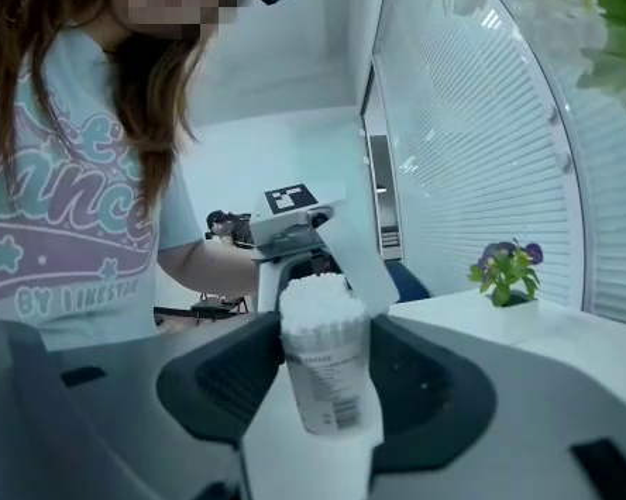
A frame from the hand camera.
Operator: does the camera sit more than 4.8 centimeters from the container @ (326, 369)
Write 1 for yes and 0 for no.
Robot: 1
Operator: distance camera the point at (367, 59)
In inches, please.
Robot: Roughly 50.6 inches.
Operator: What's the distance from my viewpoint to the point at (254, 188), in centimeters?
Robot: The depth is 230.8 centimeters.
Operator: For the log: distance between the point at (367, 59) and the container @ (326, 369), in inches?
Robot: roughly 80.3 inches
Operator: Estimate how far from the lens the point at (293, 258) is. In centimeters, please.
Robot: Estimated at 18.9 centimeters.
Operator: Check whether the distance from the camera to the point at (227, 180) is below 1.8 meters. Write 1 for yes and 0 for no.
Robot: 0
